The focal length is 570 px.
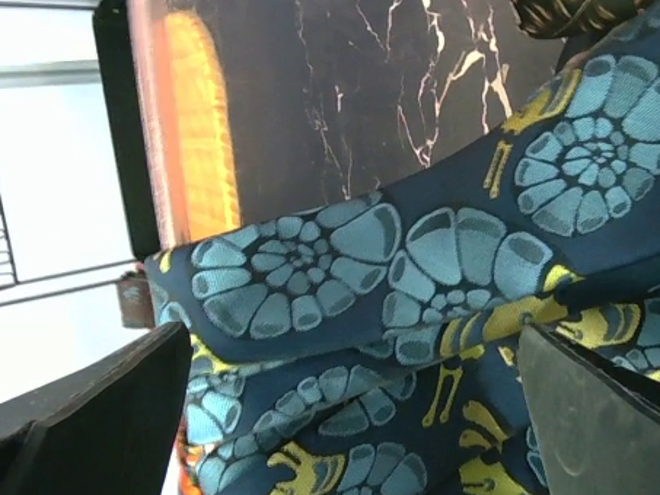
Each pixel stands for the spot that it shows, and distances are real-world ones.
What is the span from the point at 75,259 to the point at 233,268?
83.5cm

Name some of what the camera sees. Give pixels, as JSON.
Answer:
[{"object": "blue shell-print tie", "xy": [471, 281]}]

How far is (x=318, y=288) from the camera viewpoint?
0.511 feet

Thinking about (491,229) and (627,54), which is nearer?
(627,54)

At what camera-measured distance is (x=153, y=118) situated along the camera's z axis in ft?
0.521

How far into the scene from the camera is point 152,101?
0.516 feet

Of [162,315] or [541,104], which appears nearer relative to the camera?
[541,104]

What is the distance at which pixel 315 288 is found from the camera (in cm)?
15.6

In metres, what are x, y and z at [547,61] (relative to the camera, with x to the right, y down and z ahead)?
(0.088, -0.076, 0.228)

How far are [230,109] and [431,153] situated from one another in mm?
150

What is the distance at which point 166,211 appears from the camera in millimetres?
166

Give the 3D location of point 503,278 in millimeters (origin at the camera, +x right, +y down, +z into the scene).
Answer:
(43, 8, 140)

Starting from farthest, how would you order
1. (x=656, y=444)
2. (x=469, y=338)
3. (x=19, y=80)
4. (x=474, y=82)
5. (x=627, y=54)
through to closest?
(x=19, y=80)
(x=474, y=82)
(x=469, y=338)
(x=627, y=54)
(x=656, y=444)

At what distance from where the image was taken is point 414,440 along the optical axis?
6.49 inches

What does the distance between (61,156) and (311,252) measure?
835 millimetres

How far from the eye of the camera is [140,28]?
0.493ft

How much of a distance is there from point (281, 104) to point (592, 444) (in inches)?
13.20

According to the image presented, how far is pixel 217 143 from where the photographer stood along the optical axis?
39.1 cm
